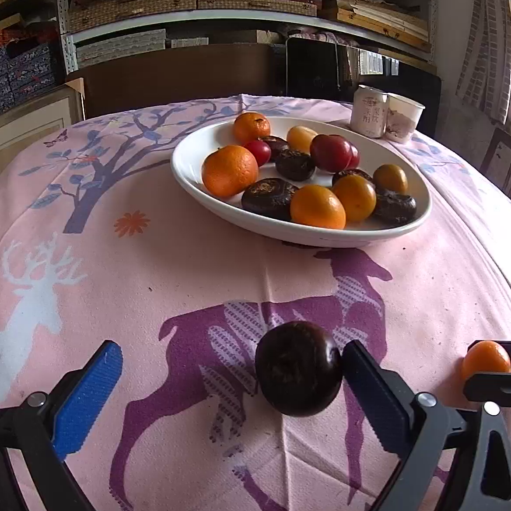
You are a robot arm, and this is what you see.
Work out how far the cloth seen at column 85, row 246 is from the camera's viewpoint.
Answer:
20.1 cm.
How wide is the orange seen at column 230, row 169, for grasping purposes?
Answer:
4.6 cm.
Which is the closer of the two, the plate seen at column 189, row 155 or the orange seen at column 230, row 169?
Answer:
The orange.
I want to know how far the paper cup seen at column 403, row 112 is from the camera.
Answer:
33.5 cm.
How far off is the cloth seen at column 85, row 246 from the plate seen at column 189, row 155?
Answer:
13.4 cm.
